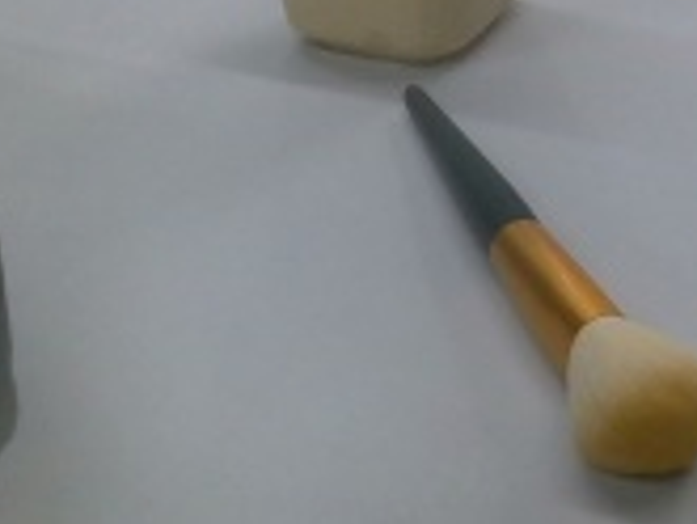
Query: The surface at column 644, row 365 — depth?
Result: 181 mm
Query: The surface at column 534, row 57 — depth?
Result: 346 mm
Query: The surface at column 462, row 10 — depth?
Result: 334 mm
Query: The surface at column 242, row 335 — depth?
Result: 241 mm
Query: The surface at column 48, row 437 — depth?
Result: 221 mm
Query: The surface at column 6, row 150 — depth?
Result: 332 mm
